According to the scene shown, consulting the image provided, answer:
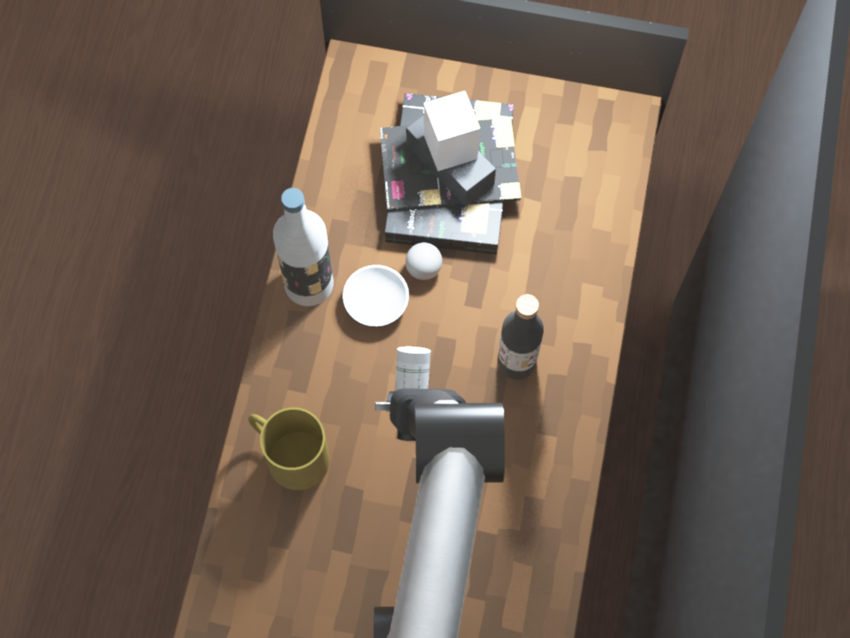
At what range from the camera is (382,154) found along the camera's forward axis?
224.6 cm

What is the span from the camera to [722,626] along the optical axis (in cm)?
177.7

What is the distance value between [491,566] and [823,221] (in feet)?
2.298

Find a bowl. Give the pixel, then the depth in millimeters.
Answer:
[375,295], 2197 millimeters

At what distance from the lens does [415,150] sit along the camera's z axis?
2.226m

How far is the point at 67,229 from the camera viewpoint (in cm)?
320.1

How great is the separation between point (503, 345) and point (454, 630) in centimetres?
65.7

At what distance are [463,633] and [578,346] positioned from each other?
1.537 feet

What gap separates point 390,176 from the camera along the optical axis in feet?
7.293

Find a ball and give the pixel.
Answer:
[423, 261]

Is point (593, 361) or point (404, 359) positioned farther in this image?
point (593, 361)

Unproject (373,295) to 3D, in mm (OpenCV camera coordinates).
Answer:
(-79, -37, 2197)

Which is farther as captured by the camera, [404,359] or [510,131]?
[510,131]

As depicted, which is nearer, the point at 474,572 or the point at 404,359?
the point at 404,359

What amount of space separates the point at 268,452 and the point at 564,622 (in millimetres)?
493

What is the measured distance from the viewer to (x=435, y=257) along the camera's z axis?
217.0 centimetres

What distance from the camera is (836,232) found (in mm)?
3204

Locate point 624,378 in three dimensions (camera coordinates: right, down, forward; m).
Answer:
(0.432, 0.128, 3.077)

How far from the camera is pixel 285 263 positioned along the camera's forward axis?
206.1 cm
